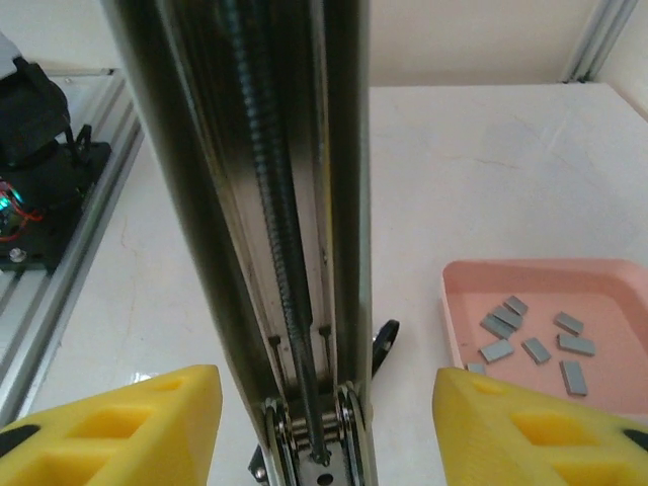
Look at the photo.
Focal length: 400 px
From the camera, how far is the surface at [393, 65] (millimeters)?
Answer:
About 674 mm.
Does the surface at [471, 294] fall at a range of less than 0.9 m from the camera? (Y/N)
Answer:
Y.
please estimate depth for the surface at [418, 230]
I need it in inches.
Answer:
About 16.6 in.
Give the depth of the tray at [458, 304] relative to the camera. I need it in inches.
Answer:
About 14.1 in.
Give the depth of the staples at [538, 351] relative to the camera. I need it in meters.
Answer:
About 0.323 m.
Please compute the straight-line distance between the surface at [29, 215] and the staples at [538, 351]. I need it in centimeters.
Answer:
About 50.7 cm.
